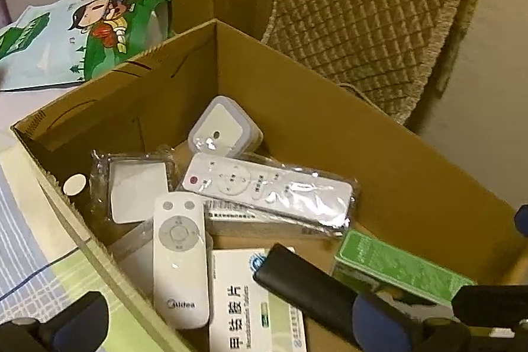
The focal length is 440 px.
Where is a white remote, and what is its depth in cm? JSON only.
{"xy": [180, 258], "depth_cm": 33.2}
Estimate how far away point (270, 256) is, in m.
0.34
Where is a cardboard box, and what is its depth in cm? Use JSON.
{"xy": [417, 201], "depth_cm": 32.7}
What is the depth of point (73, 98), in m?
0.33
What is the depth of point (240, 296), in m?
0.33
